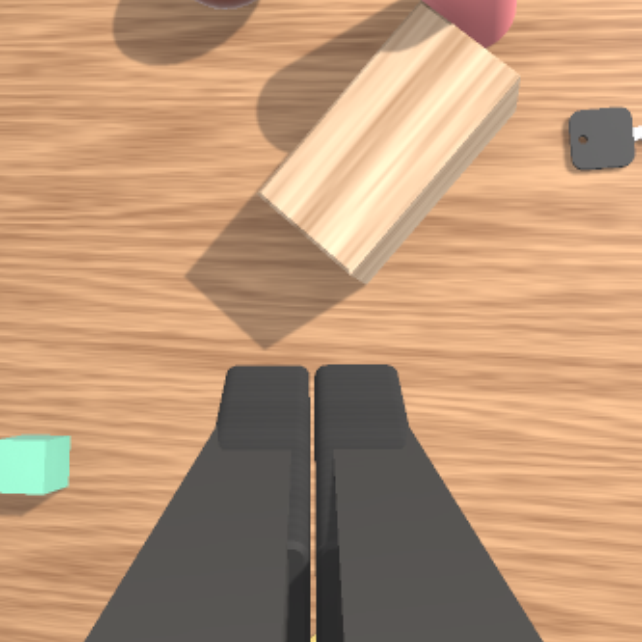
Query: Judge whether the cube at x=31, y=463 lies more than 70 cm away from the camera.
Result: no
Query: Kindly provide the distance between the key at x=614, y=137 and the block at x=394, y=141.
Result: 10.6 cm
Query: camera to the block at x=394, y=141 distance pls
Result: 33.6 cm
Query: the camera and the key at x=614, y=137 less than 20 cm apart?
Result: no
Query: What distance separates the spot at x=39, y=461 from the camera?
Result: 39.2 cm
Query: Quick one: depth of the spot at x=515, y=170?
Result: 38.0 cm
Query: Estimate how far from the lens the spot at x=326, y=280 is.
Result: 39.5 cm
